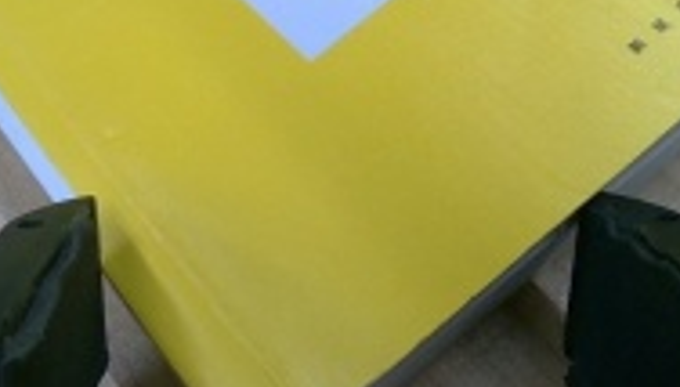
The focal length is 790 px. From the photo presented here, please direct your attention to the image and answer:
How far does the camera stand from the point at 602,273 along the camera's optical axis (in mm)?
83

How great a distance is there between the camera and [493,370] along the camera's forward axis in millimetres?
107

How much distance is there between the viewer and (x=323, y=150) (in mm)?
91

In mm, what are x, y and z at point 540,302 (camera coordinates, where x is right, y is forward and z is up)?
(27, 111, -15)

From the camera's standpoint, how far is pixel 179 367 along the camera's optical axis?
8.3 centimetres

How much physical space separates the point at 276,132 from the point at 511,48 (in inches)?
1.13

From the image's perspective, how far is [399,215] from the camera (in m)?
0.09

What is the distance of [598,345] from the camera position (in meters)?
0.08

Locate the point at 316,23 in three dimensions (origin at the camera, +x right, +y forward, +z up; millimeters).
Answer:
(-3, 97, 21)

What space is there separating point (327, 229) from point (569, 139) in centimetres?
2.8

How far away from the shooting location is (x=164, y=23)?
100 millimetres

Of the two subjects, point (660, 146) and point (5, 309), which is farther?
point (660, 146)

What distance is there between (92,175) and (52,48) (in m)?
0.02

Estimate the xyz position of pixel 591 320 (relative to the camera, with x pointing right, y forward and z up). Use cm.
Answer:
(2.6, 8.5, -1.3)

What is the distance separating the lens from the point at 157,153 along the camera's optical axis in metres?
0.09

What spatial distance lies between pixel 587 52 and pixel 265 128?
37mm

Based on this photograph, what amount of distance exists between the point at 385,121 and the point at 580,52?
2.3 centimetres

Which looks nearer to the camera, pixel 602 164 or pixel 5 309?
pixel 5 309

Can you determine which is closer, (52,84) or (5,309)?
(5,309)

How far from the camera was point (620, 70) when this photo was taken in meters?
0.09
